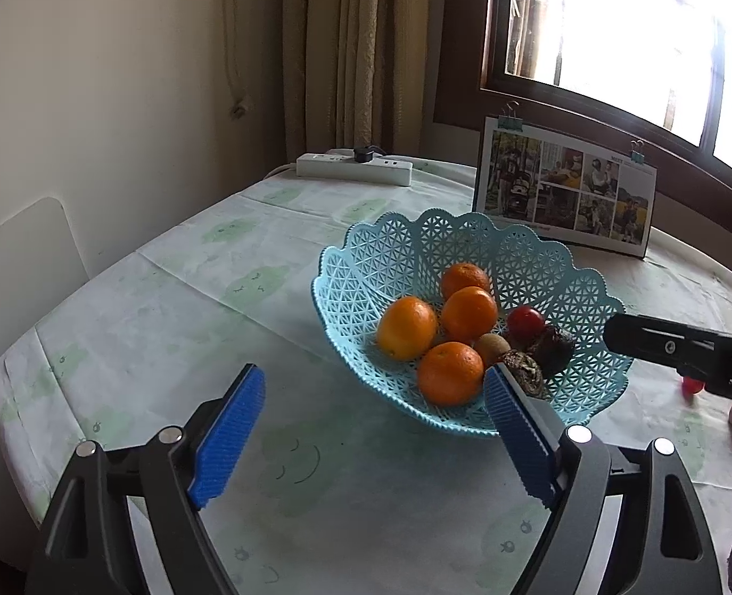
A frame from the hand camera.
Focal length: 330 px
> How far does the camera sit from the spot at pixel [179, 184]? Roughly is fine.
24 inches
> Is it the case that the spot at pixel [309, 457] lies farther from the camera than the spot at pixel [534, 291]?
no
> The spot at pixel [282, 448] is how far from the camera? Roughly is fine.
6 inches
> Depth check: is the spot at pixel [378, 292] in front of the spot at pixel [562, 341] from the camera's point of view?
no
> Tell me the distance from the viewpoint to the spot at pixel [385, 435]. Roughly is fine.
7 inches
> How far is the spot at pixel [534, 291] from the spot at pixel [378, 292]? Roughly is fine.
5 inches
